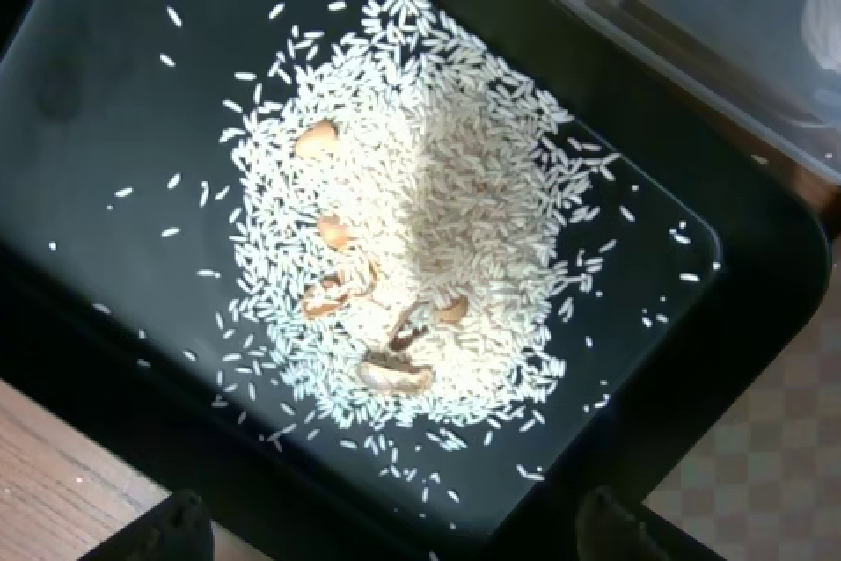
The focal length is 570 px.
Q: What's the straight-line gap from fingertip to the black tray at (x=7, y=313)? A rough figure will do. Reply in plain English.
A: The separation between the fingertips and the black tray at (x=7, y=313) measures 7 inches.
